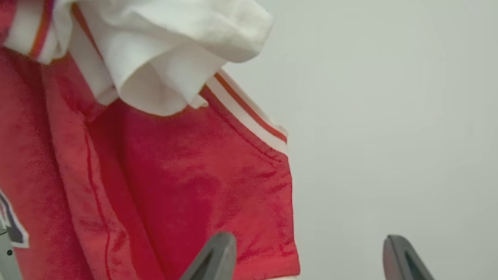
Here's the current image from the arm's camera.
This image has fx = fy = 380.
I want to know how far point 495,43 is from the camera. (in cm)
Approximately 51.3 cm.
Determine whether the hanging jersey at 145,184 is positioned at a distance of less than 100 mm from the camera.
no
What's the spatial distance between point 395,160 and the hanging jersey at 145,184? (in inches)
Roughly 19.5 in.
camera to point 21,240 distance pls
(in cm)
Its depth is about 17.4 cm.
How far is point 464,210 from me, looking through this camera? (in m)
Roughly 0.564 m.
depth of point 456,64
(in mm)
Maybe 540 mm.
